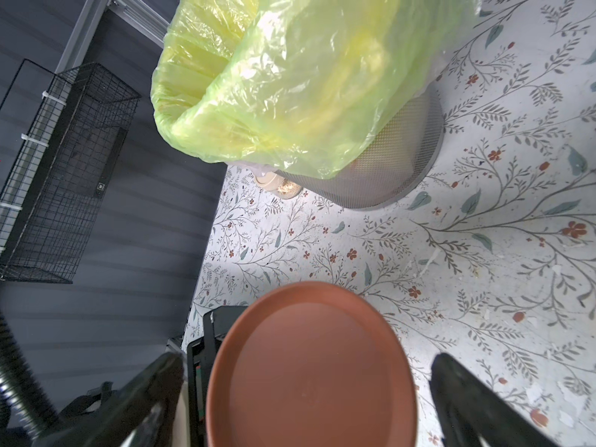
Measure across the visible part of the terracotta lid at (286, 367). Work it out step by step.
Physical span ≈ 7.9 cm
Opposite edges: (213, 367), (408, 367)
Apparent span = 408 - 213 = 195 px
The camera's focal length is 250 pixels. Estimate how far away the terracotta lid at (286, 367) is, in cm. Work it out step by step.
Distance = focal length * physical span / apparent span = 250 * 7.9 / 195 = 10.1 cm
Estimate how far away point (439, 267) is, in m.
0.314
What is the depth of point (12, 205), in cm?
47.0
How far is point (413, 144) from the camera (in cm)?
30.3
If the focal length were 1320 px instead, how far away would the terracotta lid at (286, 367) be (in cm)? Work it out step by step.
Distance = focal length * physical span / apparent span = 1320 * 7.9 / 195 = 53.5 cm
